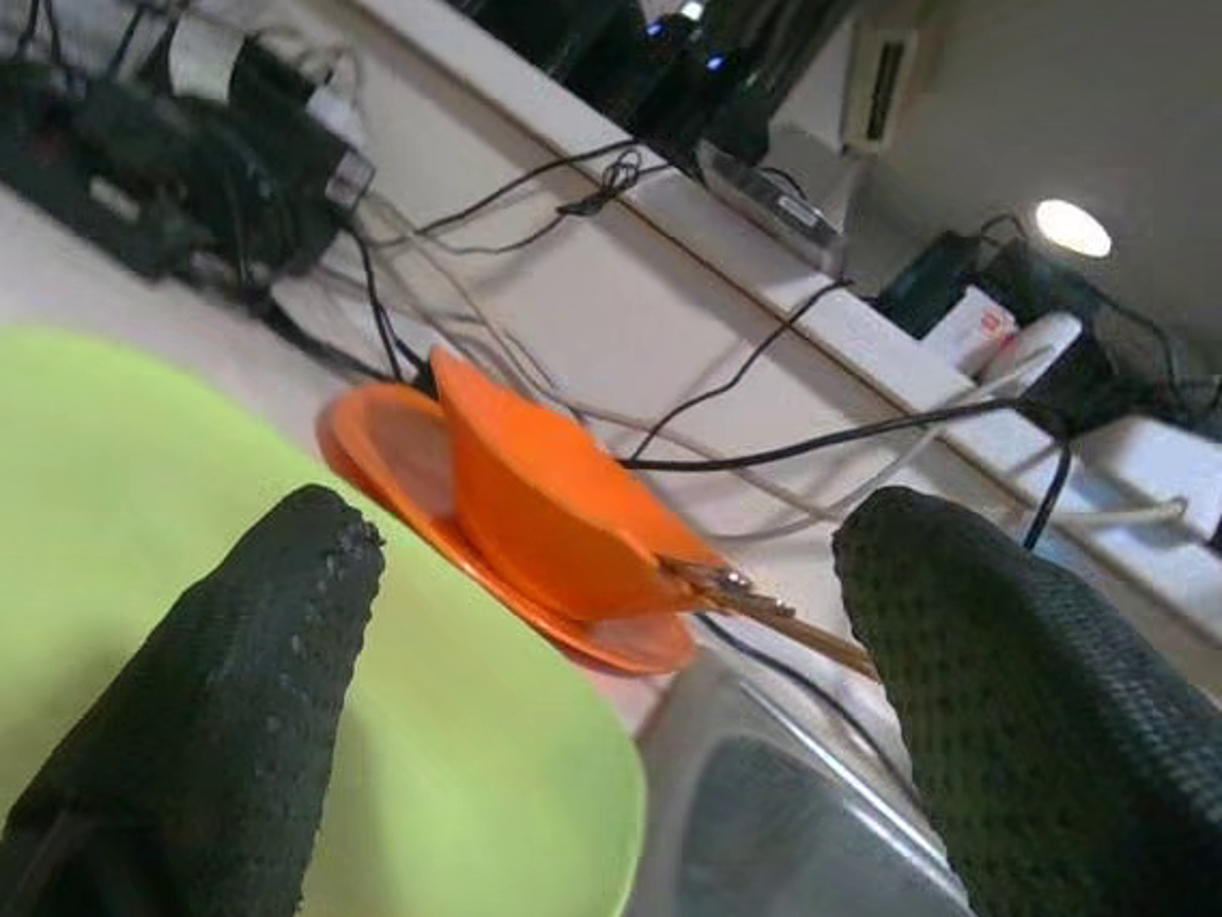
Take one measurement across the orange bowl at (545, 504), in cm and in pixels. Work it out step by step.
Real size ≈ 13.2 cm
Edges: (443, 409), (661, 612)
Apparent size = √((661 - 443)² + (612 - 409)²) = 298 px
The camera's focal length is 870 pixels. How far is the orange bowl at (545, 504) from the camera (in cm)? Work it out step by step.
Distance = focal length · real size / apparent size = 870 · 13.2 / 298 = 38.5 cm
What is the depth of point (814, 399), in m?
0.610
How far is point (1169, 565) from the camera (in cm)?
53.3
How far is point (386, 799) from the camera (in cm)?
20.6
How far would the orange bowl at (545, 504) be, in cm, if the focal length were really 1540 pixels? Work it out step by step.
Distance = focal length · real size / apparent size = 1540 · 13.2 / 298 = 68.2 cm
